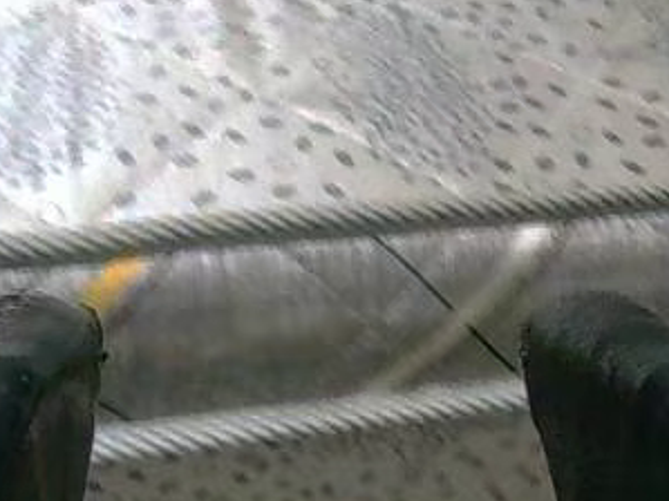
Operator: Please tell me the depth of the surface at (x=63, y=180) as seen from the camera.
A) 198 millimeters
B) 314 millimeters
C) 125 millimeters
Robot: B
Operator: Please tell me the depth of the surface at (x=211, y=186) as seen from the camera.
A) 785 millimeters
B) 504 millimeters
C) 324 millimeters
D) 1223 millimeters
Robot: C
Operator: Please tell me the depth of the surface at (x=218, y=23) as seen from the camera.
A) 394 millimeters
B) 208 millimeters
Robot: A
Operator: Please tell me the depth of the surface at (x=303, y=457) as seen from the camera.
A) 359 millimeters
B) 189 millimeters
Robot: A
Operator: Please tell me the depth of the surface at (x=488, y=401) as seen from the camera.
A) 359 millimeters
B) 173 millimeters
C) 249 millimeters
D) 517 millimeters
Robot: A
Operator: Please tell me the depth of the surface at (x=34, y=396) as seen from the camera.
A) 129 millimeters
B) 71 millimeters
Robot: B
